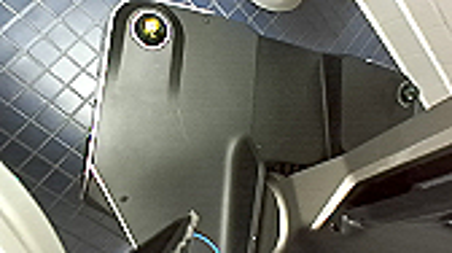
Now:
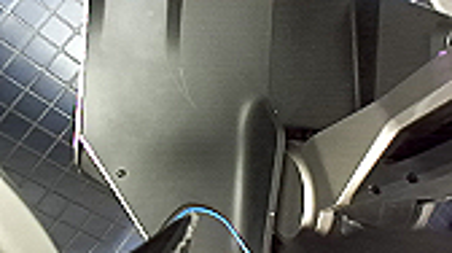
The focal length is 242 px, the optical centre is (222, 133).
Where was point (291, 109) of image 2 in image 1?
[271, 145]
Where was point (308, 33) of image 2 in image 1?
[285, 83]
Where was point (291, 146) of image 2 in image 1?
[271, 178]
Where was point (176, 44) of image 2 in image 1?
[176, 92]
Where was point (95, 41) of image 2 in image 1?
[110, 87]
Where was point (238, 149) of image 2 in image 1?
[225, 179]
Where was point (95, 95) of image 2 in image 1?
[107, 131]
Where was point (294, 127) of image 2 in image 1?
[274, 161]
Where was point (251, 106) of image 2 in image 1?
[237, 143]
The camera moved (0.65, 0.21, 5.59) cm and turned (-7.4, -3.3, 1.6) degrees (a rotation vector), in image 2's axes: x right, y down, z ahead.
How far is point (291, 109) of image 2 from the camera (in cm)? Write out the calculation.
Match in image 1: (271, 145)
Lens distortion: small
Without the rotation = (271, 145) rotated by (7.4, 3.3, -1.6) degrees = (286, 112)
Parallax in x = 286 - 291 = -5 px, too small to triangulate
Estimated depth ≈ 37.3 cm
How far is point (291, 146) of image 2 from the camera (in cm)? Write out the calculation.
Match in image 1: (271, 178)
Lens distortion: small
Without the rotation = (271, 178) rotated by (7.4, 3.3, -1.6) degrees = (286, 145)
Parallax in x = 286 - 291 = -5 px, too small to triangulate
Estimated depth ≈ 29.1 cm
